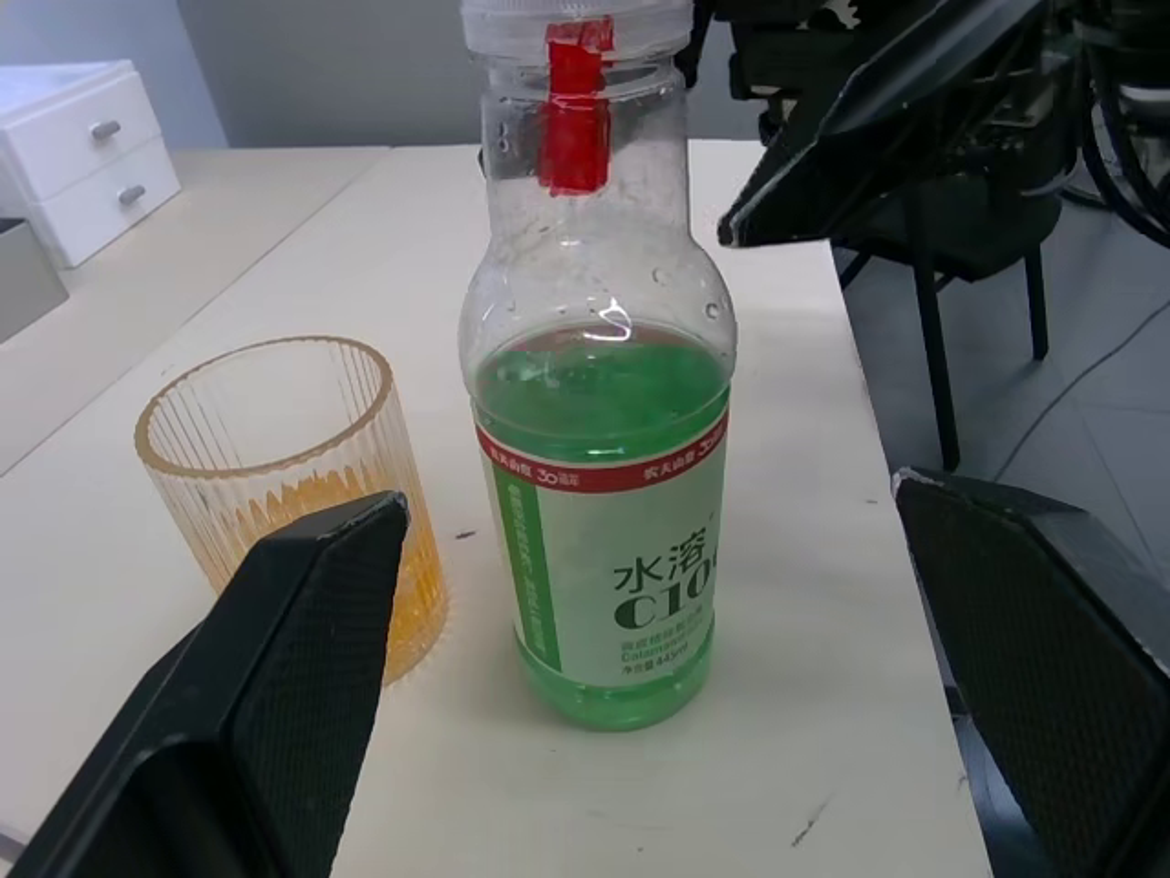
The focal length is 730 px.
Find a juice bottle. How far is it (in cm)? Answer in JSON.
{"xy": [598, 321], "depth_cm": 14.9}
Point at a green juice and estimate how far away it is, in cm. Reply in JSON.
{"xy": [567, 397], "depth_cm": 15.1}
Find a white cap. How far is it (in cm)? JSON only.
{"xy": [644, 32], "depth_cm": 12.2}
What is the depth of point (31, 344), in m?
0.43
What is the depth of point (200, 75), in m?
0.83
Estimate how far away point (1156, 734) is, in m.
0.06
